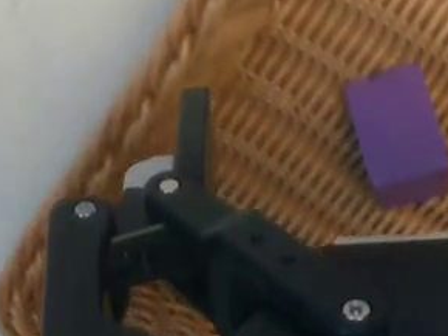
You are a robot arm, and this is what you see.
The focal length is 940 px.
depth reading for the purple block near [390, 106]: 35.3 cm
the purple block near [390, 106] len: 5.3 cm
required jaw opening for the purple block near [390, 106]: 2.9 cm
